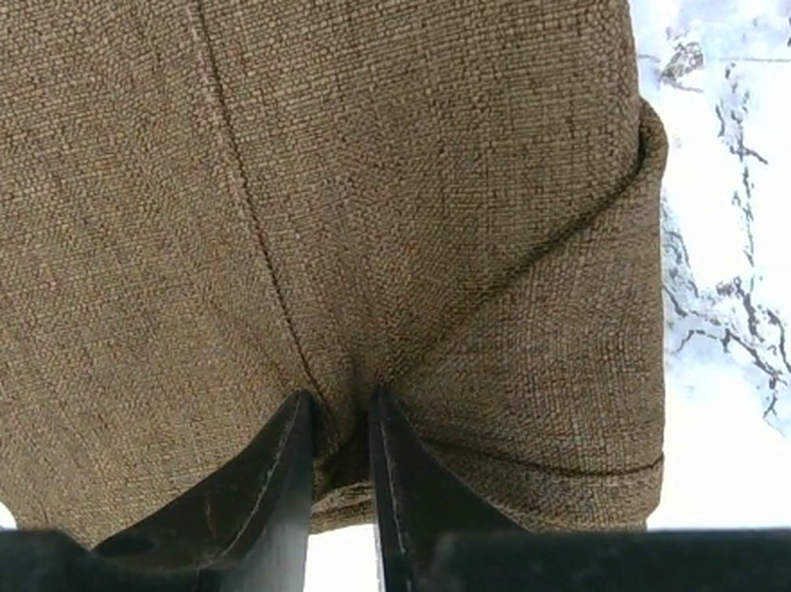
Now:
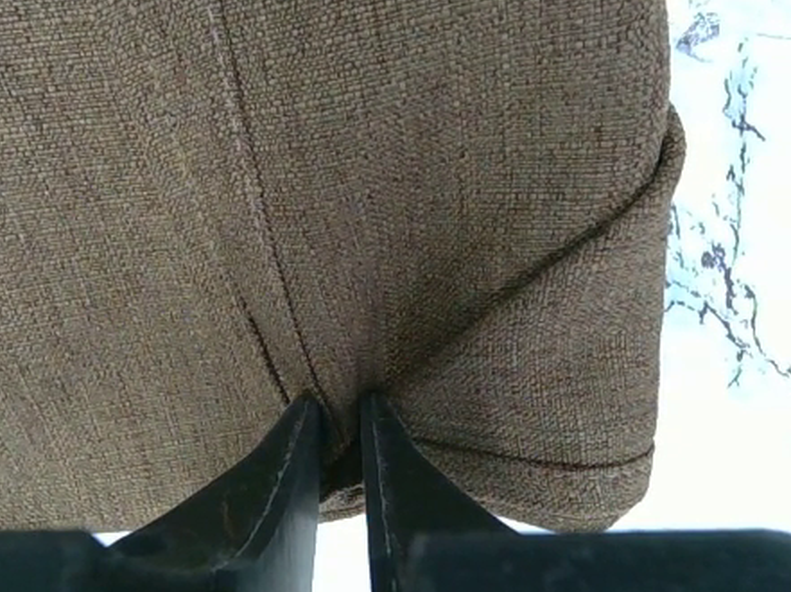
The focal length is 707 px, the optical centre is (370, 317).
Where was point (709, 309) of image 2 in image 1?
[732, 337]
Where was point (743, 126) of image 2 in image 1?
[742, 151]
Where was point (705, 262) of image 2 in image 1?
[721, 290]
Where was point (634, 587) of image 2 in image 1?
on the gripper
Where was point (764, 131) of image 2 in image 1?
[765, 154]
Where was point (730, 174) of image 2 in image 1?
[736, 200]
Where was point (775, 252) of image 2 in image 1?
out of view
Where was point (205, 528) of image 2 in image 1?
on the gripper
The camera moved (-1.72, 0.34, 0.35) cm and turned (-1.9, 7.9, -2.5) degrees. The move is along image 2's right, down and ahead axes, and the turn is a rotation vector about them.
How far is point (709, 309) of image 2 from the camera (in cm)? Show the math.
Same point in image 1: (732, 337)
Lens distortion: small
Without the rotation = (732, 337) rotated by (1.9, -7.9, 2.5) degrees = (616, 326)
Parallax in x = 616 - 709 = -93 px
Pixels from centre = 616 - 370 = 246 px
Depth = (focal length * move right - pixels from centre * move ahead) / parallax = (707 * (-1.72) - 246 * 0.35) / (-93) = (-1216.04 - 86.1) / (-93) = -1302.14 / (-93) = 14.0 cm
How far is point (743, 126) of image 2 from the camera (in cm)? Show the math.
Same point in image 1: (742, 151)
Lens distortion: small
Without the rotation = (742, 151) rotated by (1.9, -7.9, 2.5) degrees = (634, 150)
Parallax in x = 634 - 743 = -109 px
Pixels from centre = 634 - 370 = 264 px
Depth = (focal length * move right - pixels from centre * move ahead) / parallax = (707 * (-1.72) - 264 * 0.35) / (-109) = (-1216.04 - 92.4) / (-109) = -1308.44 / (-109) = 12.0 cm
